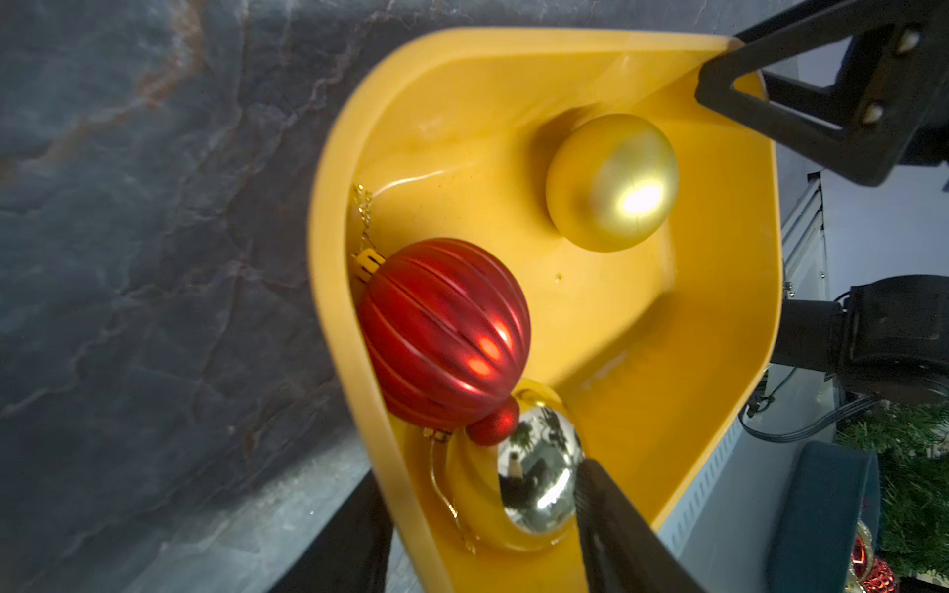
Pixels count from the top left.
Prompt: For a two-finger grasp, how wide is the gold ornament at <614, 167>?
A. 1.5 inches B. 3.2 inches C. 1.0 inches D. 2.2 inches
Response: D

Prompt: Which is closer: the gold ornament at <614, 167>, the red bauble at <443, 305>?
A. the red bauble B. the gold ornament
Response: A

